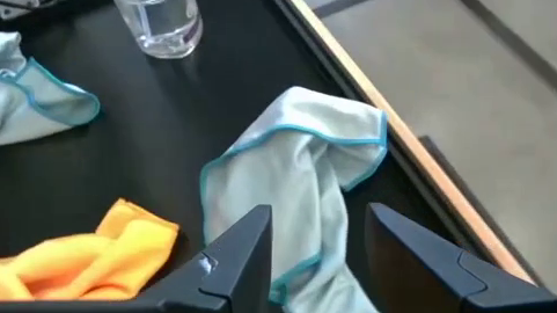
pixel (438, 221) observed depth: 0.348 m.
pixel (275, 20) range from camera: 0.507 m.
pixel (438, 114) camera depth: 1.411 m.
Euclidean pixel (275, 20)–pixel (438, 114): 1.091 m.
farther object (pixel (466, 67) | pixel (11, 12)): Pixel (466, 67).
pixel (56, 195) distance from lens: 0.408 m.
